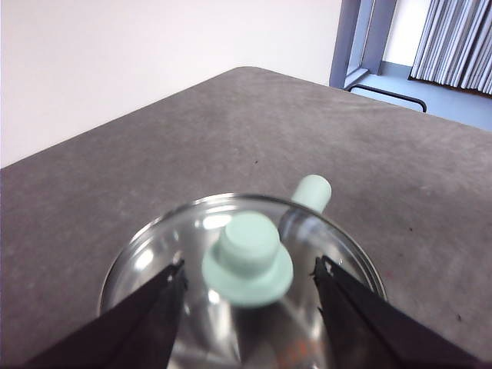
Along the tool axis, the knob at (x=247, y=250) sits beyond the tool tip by 3.3 centimetres.
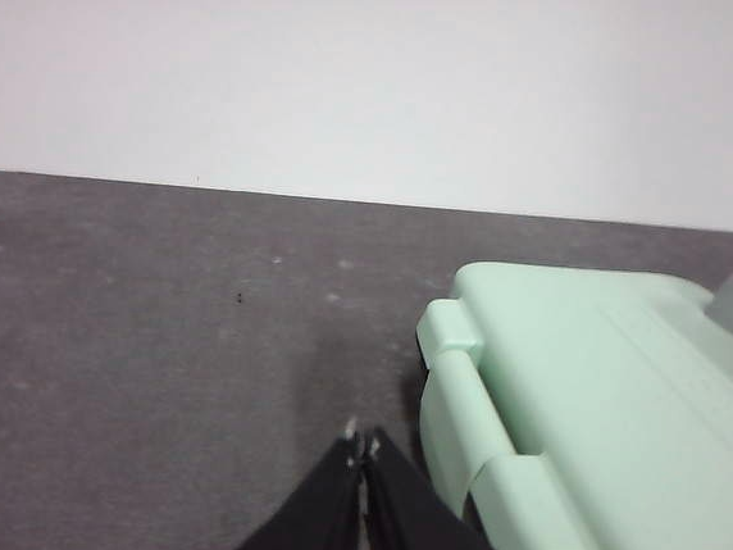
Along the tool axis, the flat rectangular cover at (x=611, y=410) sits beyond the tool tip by 9.0 centimetres.
